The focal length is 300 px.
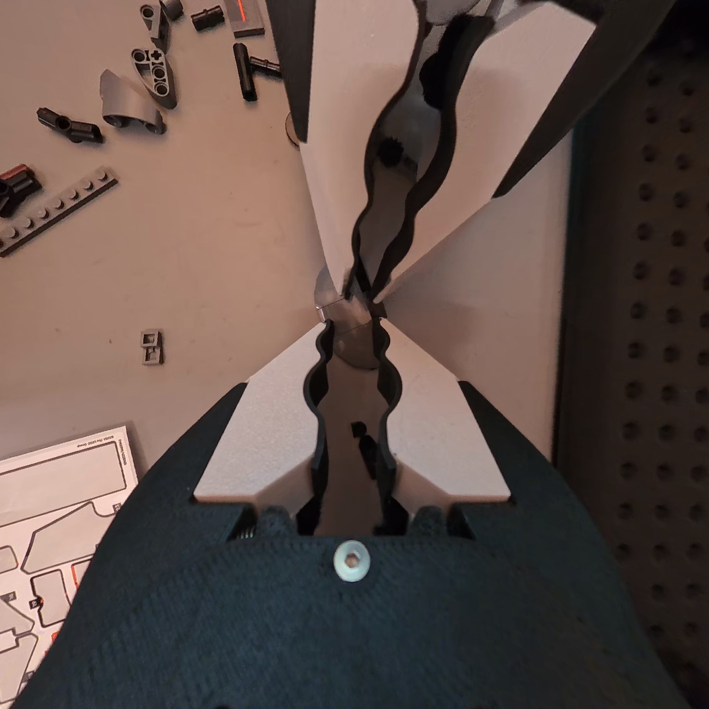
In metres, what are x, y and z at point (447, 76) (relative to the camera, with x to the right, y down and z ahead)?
(0.026, -0.080, 0.085)

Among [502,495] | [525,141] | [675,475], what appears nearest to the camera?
[502,495]

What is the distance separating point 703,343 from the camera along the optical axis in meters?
0.168

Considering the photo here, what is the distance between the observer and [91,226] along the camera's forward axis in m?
0.147

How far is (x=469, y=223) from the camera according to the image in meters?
0.171

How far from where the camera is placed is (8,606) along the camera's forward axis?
5.37 inches

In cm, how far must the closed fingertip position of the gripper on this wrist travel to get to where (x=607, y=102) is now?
19.0

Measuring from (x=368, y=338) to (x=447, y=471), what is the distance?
0.098 meters

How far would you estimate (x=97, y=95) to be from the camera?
14.8 centimetres

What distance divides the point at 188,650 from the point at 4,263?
7.68 inches

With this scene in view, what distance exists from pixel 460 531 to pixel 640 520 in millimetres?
176

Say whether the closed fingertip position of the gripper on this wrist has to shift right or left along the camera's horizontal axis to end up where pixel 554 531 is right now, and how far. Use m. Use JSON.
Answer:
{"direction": "right", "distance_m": 0.038}

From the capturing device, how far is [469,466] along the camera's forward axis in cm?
6.9

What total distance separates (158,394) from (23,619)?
0.379ft

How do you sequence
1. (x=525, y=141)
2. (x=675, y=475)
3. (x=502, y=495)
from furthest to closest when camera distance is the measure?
(x=675, y=475) > (x=525, y=141) > (x=502, y=495)

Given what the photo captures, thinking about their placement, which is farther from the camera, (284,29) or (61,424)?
(61,424)

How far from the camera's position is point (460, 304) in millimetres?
172

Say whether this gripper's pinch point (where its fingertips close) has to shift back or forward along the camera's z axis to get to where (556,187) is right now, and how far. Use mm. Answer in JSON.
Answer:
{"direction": "forward", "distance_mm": 28}

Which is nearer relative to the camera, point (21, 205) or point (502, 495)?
point (502, 495)

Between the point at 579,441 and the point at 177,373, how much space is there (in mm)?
220

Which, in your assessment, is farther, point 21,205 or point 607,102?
point 607,102

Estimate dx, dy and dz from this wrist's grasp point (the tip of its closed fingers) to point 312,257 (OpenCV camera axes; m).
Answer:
(-0.023, -0.037, 0.010)

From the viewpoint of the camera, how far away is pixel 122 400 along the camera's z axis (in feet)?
0.486

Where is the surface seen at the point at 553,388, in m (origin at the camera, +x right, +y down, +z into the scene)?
(0.120, 0.021, 0.179)

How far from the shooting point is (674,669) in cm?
16.2

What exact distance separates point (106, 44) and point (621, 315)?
0.300 m

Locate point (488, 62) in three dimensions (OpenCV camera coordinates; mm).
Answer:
(34, -73, 75)
